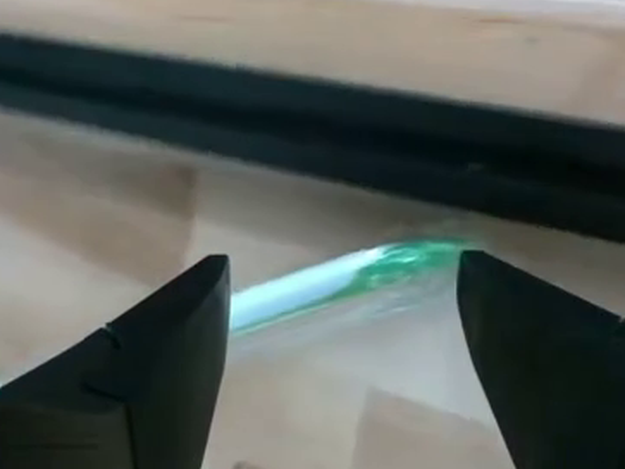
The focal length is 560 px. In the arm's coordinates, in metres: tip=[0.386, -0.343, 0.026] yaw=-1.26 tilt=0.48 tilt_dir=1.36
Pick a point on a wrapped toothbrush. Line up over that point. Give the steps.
Wrapped toothbrush: pixel (322, 287)
Going straight down, the gripper lands at: (383, 260)
Offset right in the picture ≈ -0.015 m
Offset up in the picture ≈ -0.008 m
Picture right, in the arm's axes = (cos(yaw), sin(yaw)) = (cos(-1.26), sin(-1.26)) = (0.306, -0.952)
Picture up, in the arm's axes = (-sin(yaw), cos(yaw)) = (0.952, 0.306)
Move = offset right × picture right + offset up × picture up = -0.015 × (0.306, -0.952) + (-0.008) × (0.952, 0.306) = (-0.012, 0.012) m
Goal = tip + move = (0.386, -0.343) + (-0.012, 0.012) = (0.374, -0.331) m
Length of the move = √((-0.012)² + 0.012²) = 0.017 m
Lined up before moving (within 0.02 m)? 0.017 < 0.02, so yes
